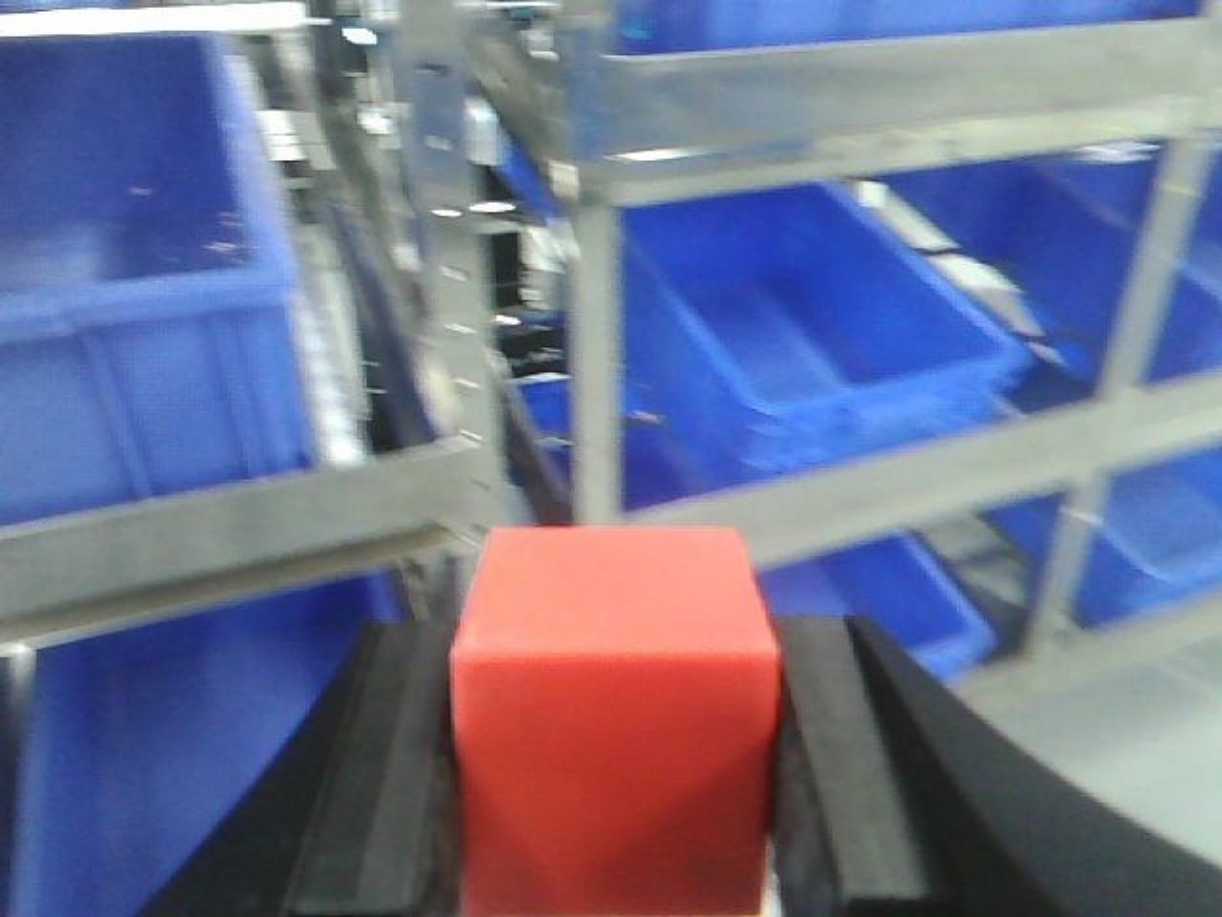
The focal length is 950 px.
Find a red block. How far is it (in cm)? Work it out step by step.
Pixel: (617, 669)
Edges: (455, 723), (776, 720)
Apparent size = sqrt((776 - 455)^2 + (723 - 720)^2) = 321 px
True size: about 3.1 cm
Depth = focal length * true size / apparent size = 950 * 3.1 / 321 = 9.2 cm
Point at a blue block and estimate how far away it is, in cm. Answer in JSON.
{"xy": [149, 371], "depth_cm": 57.9}
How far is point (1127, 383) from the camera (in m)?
1.050
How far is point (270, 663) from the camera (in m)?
0.962
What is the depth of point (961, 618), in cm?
119.4
